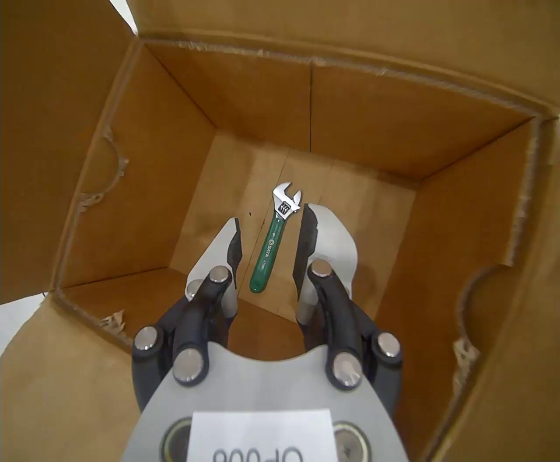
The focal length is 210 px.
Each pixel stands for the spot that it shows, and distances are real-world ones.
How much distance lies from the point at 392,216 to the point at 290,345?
19.6cm

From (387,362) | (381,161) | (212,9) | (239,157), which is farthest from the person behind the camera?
(239,157)

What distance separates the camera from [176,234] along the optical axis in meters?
0.299

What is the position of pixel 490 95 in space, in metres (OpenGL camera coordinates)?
(0.129, 0.075, -0.109)

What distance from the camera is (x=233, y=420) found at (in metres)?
0.047

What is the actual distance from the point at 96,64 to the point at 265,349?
275 mm

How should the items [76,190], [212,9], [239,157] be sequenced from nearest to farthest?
[212,9], [76,190], [239,157]

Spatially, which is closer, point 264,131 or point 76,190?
point 76,190

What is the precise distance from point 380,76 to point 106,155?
8.52 inches

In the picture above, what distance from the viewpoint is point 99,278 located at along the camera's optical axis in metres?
0.201

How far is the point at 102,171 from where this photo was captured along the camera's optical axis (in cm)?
17.1

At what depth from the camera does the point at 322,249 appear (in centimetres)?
10.0

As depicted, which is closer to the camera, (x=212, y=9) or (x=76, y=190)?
(x=212, y=9)

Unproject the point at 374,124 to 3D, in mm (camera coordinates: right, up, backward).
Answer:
(88, 85, -175)

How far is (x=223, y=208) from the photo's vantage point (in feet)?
0.986

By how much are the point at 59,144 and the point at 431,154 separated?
0.981 feet

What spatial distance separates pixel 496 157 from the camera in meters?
0.137

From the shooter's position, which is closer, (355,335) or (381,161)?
(355,335)

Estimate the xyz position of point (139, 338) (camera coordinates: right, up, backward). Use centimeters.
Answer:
(-4.4, -3.8, -6.7)

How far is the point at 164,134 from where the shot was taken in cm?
22.3

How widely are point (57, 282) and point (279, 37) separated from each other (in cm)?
25.2

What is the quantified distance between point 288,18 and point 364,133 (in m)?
0.113

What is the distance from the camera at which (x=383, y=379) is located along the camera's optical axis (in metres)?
0.060
